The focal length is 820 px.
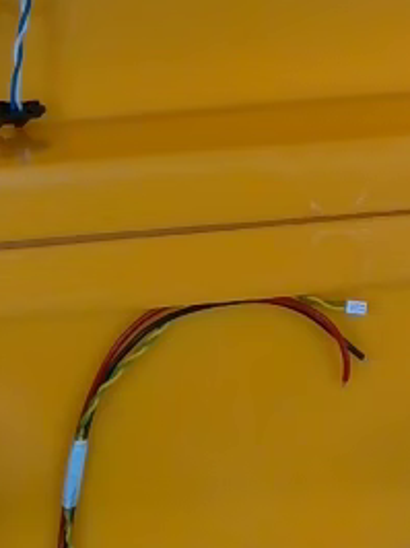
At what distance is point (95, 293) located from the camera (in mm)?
170

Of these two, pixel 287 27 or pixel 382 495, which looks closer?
pixel 287 27

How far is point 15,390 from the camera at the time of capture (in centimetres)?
24.4

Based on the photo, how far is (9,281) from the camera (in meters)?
0.17

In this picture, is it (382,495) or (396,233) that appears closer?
(396,233)

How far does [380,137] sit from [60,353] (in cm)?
12.0

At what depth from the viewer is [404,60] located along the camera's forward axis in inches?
8.56

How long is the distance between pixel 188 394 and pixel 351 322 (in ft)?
0.17

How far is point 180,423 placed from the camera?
24.4cm

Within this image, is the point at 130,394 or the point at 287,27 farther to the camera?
the point at 130,394

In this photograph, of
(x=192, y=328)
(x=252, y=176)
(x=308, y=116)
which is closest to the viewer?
(x=252, y=176)

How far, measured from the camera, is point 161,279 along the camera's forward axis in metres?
0.17

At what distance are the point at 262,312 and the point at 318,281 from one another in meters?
0.07

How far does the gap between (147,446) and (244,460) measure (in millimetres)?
30

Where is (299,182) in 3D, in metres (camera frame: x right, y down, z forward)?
(0.019, -0.018, 0.163)

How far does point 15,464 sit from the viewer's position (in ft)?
0.82

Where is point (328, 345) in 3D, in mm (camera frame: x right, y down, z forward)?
(36, 21, 237)

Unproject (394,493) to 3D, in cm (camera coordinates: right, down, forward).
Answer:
(5.9, 6.8, 24.8)

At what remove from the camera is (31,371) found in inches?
9.54

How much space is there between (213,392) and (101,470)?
4.3cm

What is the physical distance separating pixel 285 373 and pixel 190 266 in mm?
83

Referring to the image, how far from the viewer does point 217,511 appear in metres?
0.25

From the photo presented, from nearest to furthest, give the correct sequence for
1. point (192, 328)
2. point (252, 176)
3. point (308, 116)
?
point (252, 176), point (308, 116), point (192, 328)
